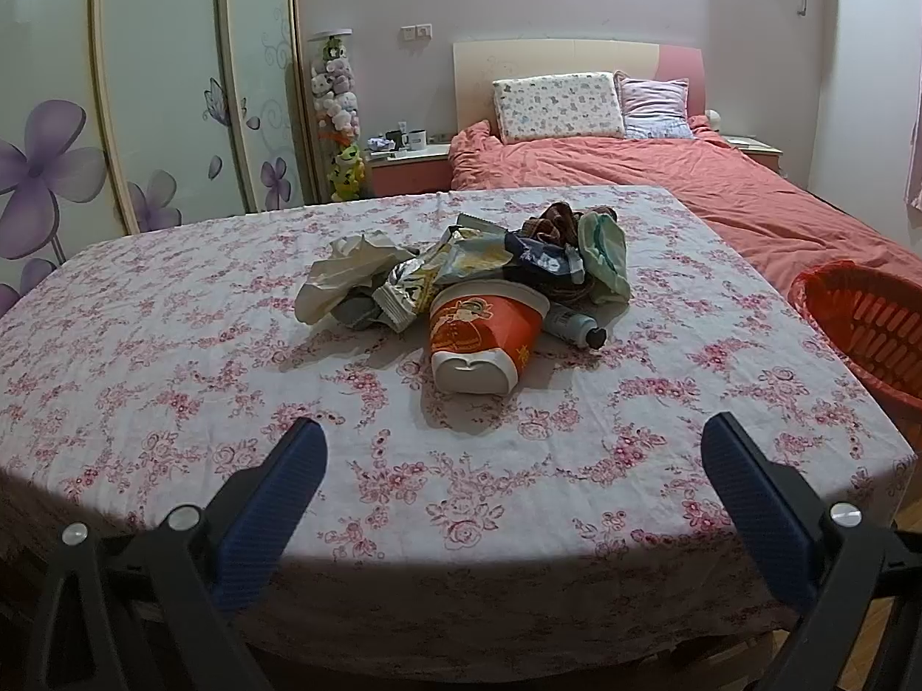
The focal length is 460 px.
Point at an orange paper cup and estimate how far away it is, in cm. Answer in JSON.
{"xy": [483, 327], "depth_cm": 30.5}
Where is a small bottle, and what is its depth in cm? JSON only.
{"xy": [565, 324], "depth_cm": 34.3}
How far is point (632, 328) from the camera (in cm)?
36.5
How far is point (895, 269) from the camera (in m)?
0.96
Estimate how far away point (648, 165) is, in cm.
183.9
